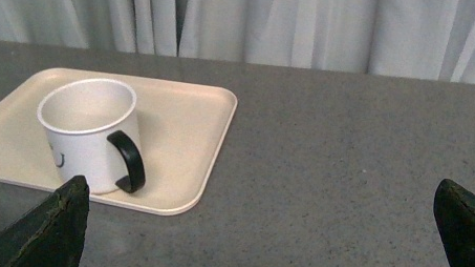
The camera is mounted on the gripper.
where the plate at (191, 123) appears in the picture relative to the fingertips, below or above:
Above.
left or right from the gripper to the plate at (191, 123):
Left.
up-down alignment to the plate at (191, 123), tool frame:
Down 227 millimeters.
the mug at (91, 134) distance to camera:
381 millimeters.
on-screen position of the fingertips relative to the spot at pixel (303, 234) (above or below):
Above.
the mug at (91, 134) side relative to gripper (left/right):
Left.
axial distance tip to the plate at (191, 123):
368 millimeters.
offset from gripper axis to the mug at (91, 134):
Left 133 millimeters, down 151 millimeters.
